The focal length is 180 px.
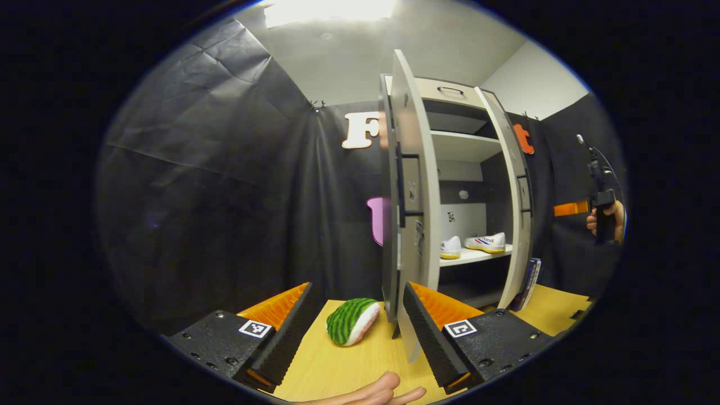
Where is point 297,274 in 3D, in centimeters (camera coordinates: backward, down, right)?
(-71.7, 36.4, -27.7)

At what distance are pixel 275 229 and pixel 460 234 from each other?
745 millimetres

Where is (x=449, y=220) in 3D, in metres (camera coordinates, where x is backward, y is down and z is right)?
(-0.684, 0.079, 0.376)

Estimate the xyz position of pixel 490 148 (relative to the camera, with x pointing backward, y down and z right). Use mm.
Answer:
(-532, -243, 514)

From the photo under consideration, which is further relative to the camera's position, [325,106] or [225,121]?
[325,106]

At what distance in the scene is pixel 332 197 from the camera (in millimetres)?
950

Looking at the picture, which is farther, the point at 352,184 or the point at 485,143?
the point at 352,184

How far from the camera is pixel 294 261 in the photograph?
0.724m

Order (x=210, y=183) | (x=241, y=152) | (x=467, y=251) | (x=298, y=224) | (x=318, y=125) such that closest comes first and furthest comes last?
1. (x=210, y=183)
2. (x=241, y=152)
3. (x=467, y=251)
4. (x=298, y=224)
5. (x=318, y=125)

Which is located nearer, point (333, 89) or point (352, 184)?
point (352, 184)

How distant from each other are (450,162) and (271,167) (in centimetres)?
73.0

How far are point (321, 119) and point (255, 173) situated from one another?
0.733 meters

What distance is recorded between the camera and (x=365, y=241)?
0.914 metres

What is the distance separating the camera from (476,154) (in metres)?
0.609

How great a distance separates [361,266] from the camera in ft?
2.956

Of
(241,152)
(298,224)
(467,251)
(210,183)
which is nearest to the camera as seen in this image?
(210,183)

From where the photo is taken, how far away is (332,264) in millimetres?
901

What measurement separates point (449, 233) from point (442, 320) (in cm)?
68.7

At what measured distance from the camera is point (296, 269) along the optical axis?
718 mm

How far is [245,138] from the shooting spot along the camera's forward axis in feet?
1.395

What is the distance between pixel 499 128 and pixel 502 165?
17.2 cm

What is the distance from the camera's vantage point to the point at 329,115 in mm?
1021

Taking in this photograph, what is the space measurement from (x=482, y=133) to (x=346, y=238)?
3.006 feet
